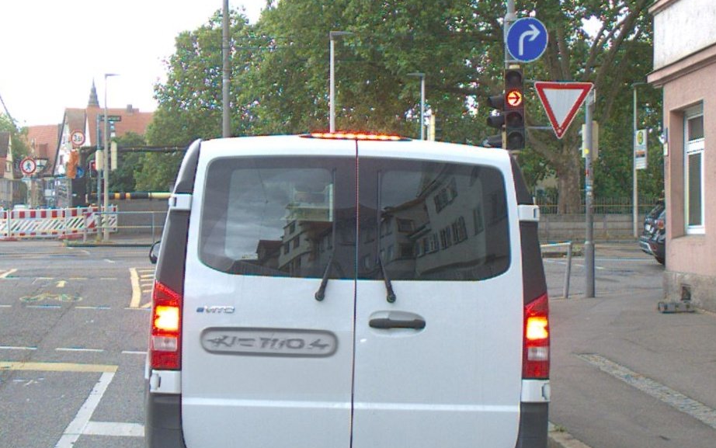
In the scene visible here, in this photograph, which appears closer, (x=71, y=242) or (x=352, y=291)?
(x=352, y=291)

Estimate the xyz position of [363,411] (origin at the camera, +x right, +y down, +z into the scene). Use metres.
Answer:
(0.02, 0.77, 5.41)

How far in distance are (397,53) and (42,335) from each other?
29502 mm

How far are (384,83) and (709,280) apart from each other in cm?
3415

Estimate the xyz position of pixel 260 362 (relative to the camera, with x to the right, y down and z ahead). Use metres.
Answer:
(-0.42, 0.57, 5.39)

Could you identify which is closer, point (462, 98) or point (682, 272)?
point (682, 272)

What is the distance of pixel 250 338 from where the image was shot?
17.7 feet

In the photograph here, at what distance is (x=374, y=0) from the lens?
1663 inches

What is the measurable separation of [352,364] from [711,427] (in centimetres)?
450

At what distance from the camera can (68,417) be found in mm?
9116

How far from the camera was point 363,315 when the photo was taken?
5454mm

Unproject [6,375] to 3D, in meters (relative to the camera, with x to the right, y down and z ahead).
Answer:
(-3.18, 1.31, 11.19)

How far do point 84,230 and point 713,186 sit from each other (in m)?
32.7

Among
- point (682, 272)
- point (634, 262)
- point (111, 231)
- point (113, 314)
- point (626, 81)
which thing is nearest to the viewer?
point (113, 314)

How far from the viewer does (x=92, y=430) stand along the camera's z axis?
8.65m

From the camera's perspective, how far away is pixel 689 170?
63.5ft

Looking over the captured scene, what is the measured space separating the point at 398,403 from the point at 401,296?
0.44m

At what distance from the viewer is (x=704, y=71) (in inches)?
703

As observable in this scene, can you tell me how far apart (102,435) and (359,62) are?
40.9m

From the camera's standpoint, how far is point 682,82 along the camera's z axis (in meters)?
18.9

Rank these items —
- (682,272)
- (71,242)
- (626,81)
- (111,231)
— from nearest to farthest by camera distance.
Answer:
(682,272) < (71,242) < (111,231) < (626,81)

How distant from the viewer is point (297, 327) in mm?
5430
